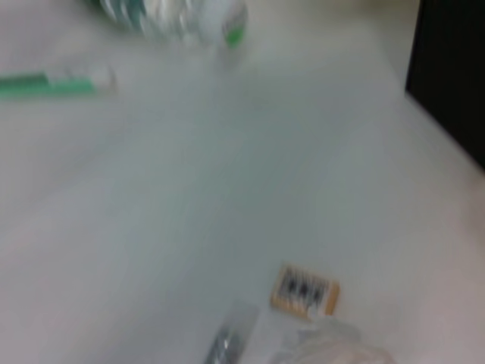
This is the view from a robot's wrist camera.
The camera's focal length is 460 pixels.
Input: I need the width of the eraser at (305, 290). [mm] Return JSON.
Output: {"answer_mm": 33}
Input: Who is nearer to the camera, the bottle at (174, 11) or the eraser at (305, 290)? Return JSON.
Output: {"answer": "eraser"}
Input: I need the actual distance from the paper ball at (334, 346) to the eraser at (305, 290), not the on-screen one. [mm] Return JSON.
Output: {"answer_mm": 31}
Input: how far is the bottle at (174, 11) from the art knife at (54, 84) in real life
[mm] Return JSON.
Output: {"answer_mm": 103}
